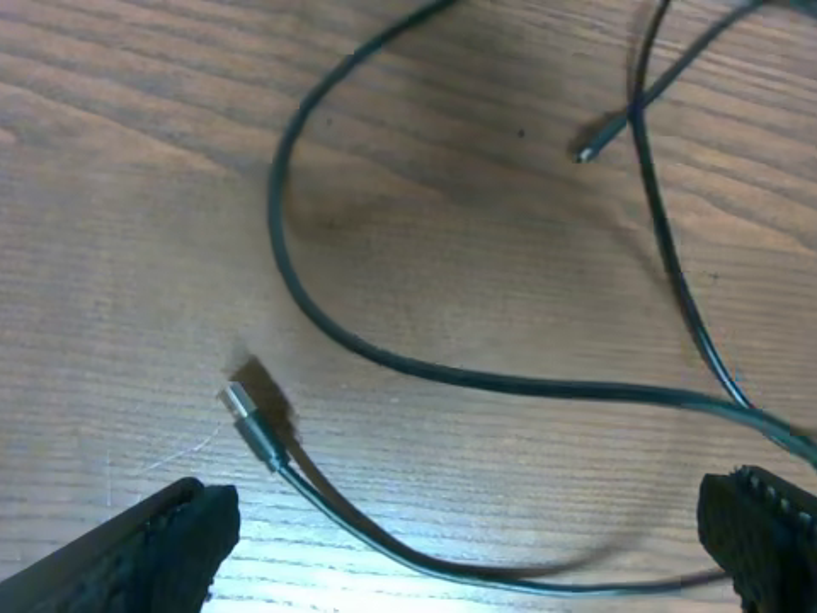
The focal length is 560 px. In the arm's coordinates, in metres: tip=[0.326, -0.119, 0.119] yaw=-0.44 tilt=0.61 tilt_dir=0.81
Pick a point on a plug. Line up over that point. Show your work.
Plug: at (251, 418)
Spot straight below the gripper: (393, 428)
Gap right in the picture ≈ -0.054 m
Gap up in the picture ≈ 0.004 m
Picture right, in the arm's axes = (cos(yaw), sin(yaw)) = (cos(-0.44), sin(-0.44)) = (0.905, -0.426)
Picture up, in the arm's axes = (-sin(yaw), cos(yaw)) = (0.426, 0.905)
Move = gap right × picture right + gap up × picture up = -0.054 × (0.905, -0.426) + 0.004 × (0.426, 0.905) = (-0.047, 0.027) m
Target = tip + move = (0.326, -0.119) + (-0.047, 0.027) = (0.279, -0.092) m
Length of the move = √((-0.047)² + 0.027²) = 0.054 m
Lined up before the move (within 0.02 m)? 0.054 ≥ 0.02, so no
